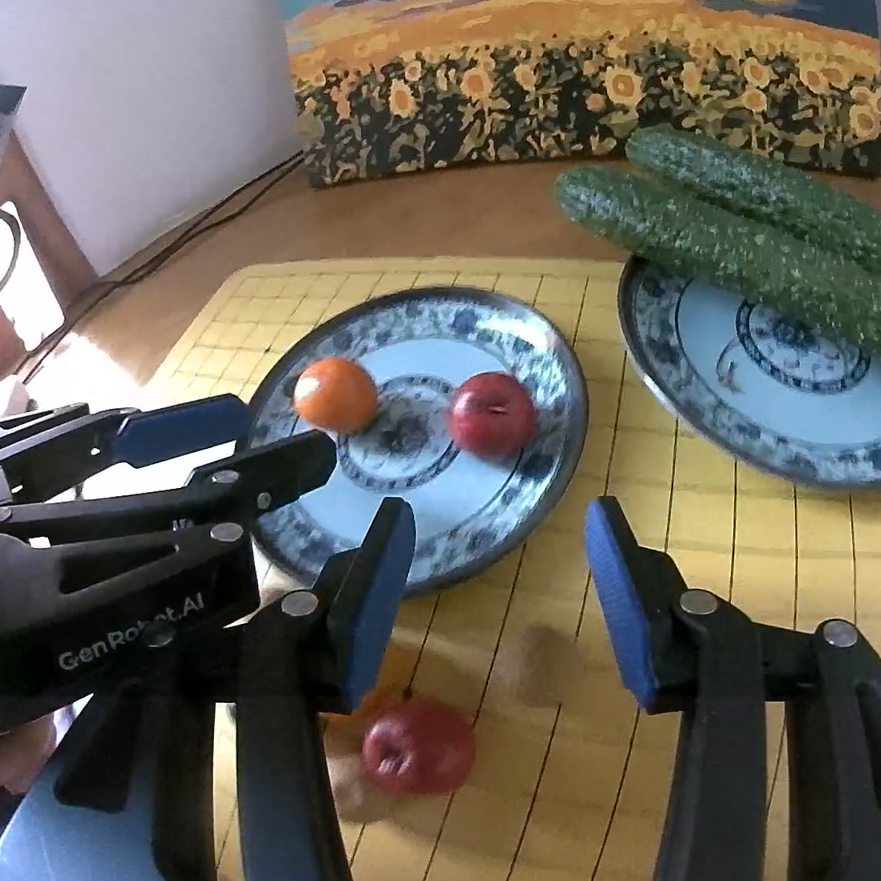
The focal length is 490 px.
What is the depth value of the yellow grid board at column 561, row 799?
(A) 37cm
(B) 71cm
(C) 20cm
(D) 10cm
D
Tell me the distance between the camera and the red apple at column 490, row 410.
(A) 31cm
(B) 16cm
B
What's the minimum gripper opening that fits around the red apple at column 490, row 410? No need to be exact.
3cm.
